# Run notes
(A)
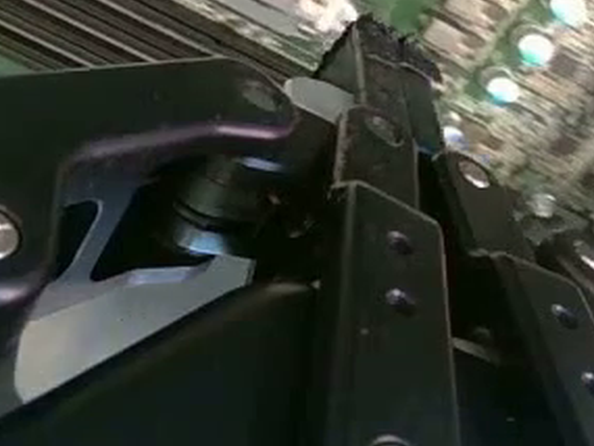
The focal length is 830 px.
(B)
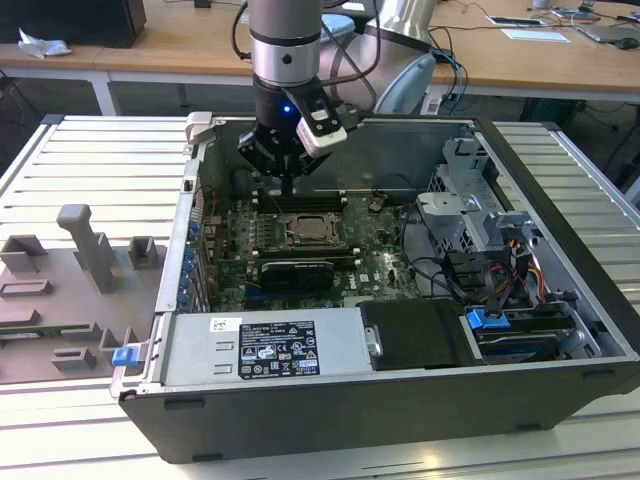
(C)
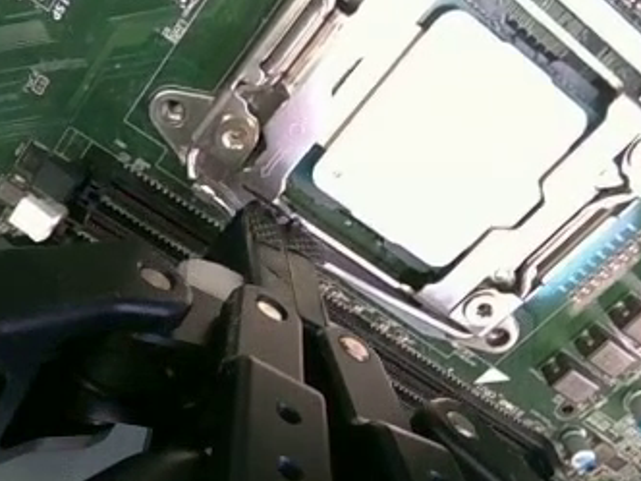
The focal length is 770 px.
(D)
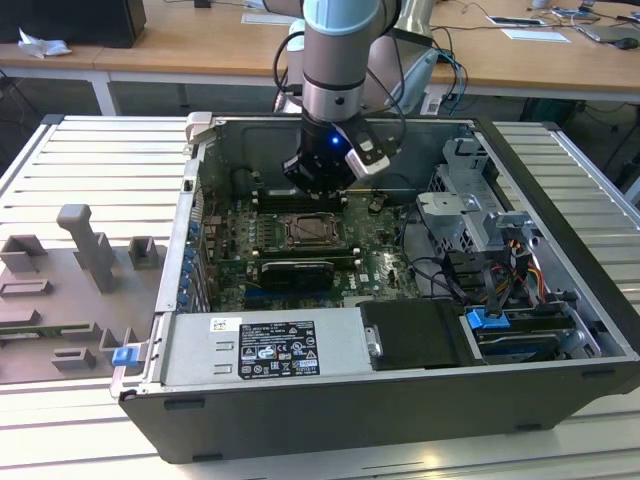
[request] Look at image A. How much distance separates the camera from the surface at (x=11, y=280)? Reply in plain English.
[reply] I'd estimate 69mm.
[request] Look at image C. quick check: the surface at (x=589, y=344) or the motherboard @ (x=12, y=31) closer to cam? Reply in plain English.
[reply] Looks like the motherboard @ (x=12, y=31).
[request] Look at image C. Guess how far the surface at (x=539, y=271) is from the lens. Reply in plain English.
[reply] Roughly 178mm.
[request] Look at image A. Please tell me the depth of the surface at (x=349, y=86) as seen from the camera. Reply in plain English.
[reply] Somewhere near 139mm.
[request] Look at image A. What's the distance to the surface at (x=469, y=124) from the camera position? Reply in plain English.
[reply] I'd estimate 237mm.
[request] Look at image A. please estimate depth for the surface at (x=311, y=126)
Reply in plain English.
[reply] 120mm from the camera.
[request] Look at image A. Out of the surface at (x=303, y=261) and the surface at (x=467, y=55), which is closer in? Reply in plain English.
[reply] The nearer one is the surface at (x=303, y=261).
